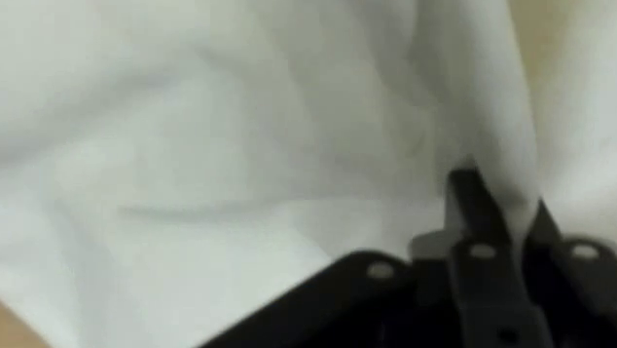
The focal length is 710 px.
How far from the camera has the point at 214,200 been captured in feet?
0.795

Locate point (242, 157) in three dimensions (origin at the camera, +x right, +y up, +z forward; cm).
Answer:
(-2.1, 0.6, 23.5)

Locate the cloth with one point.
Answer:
(65,39)

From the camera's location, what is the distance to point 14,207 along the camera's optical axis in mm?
243

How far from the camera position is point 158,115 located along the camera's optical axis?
0.752 ft

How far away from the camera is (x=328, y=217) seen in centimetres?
23.8

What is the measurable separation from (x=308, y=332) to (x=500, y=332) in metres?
0.027

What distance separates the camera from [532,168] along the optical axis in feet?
0.522

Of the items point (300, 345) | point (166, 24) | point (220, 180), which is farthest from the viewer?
point (220, 180)

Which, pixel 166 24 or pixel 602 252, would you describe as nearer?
pixel 602 252

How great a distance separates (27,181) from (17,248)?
25mm

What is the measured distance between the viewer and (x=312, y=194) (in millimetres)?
237

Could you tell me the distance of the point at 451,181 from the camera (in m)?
0.161

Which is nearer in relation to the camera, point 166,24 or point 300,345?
point 300,345

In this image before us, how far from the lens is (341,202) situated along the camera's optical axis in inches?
9.23

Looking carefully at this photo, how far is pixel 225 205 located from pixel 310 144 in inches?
1.51

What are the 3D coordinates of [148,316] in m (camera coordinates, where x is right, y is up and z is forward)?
(-0.054, -0.049, 0.252)

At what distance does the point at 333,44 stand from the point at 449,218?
73mm
